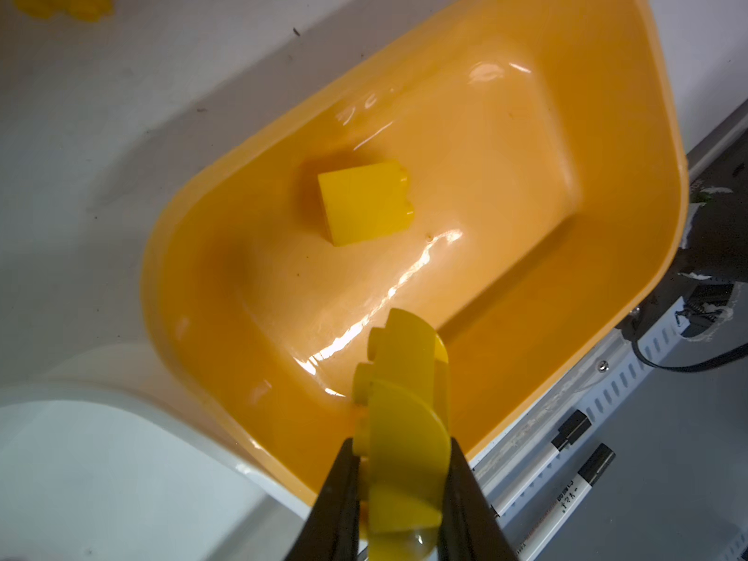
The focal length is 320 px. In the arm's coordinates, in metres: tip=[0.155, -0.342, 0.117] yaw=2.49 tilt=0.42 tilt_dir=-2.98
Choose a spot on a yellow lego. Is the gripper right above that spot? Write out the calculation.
Yellow lego: pixel (403, 398)
Spot straight below the gripper: (398, 459)
Offset right in the image: about -0.005 m
Offset up in the image: about 0.030 m
Image right, in the arm's axes = (cos(yaw), sin(yaw)) = (cos(2.49), sin(2.49)) = (-0.795, 0.606)
Image up, in the arm's axes = (-sin(yaw), cos(yaw)) = (-0.606, -0.795)
Move = offset right * image right + offset up * image up = -0.005 * (-0.795, 0.606) + 0.030 * (-0.606, -0.795) = (-0.014, -0.027) m
Goal = tip + move = (0.155, -0.342) + (-0.014, -0.027) = (0.141, -0.369) m
Length of the move = sqrt((-0.014)^2 + (-0.027)^2) = 0.030 m
Lined up (within 0.02 m)? 0.030 >= 0.02, so no
